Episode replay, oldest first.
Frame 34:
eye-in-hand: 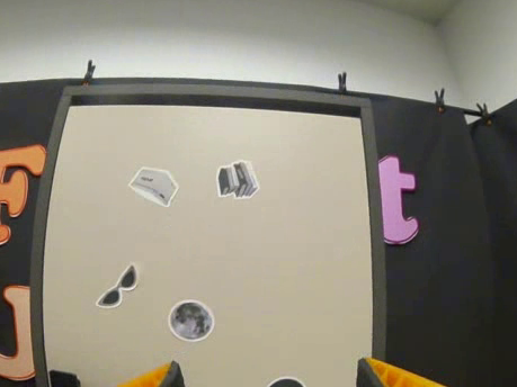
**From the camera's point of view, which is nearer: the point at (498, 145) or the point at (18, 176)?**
the point at (18, 176)

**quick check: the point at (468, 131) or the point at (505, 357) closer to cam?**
the point at (505, 357)

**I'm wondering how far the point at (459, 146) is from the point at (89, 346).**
1212 mm

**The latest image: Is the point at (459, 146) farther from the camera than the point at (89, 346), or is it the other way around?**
the point at (459, 146)

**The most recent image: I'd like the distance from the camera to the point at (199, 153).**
406 mm

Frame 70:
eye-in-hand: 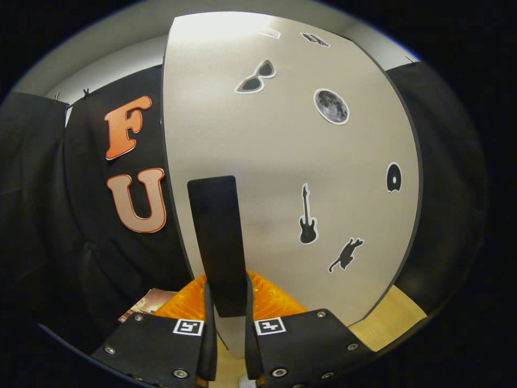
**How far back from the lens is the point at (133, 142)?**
525 mm

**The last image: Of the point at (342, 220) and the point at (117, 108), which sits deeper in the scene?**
the point at (117, 108)

